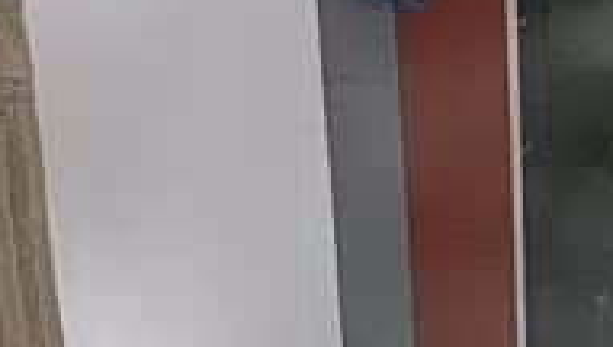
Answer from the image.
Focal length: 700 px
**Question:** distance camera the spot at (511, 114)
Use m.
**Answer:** 2.82 m.

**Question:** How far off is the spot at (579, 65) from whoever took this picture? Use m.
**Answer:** 3.49 m.

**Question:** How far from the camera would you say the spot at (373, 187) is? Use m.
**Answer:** 2.05 m.

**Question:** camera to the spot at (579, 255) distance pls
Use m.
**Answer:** 3.65 m.

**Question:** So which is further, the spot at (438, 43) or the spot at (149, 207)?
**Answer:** The spot at (438, 43).

